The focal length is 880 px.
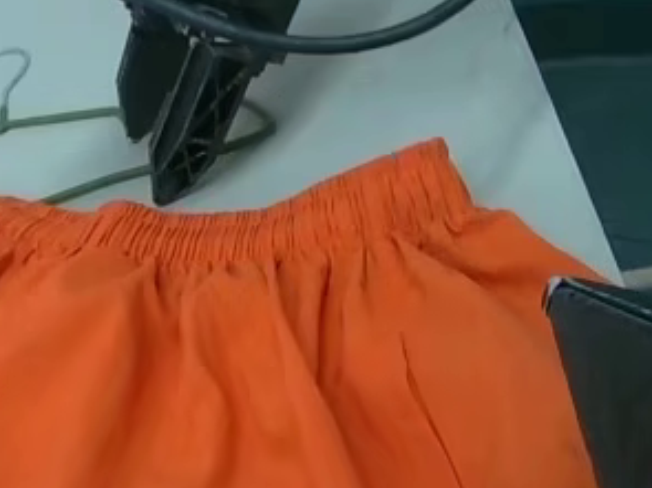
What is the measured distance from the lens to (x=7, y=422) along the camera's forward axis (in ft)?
0.879

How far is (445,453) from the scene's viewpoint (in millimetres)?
231

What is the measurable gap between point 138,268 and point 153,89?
91mm

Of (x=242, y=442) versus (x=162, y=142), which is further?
(x=162, y=142)

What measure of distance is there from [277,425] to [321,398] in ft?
0.052

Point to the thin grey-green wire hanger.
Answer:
[3, 126]

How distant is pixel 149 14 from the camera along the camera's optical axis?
0.324m

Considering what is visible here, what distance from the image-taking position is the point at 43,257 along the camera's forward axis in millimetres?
328

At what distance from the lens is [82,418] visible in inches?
10.28

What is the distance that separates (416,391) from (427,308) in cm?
2.8

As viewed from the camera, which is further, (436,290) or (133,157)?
(133,157)

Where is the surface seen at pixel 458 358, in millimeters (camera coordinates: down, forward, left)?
(32, 245, -35)

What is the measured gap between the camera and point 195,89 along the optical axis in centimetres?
33.8

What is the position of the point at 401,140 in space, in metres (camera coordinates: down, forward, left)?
(-0.041, 0.353, -0.028)

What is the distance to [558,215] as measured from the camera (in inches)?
12.17

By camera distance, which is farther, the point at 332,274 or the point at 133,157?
the point at 133,157

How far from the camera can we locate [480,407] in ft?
0.771
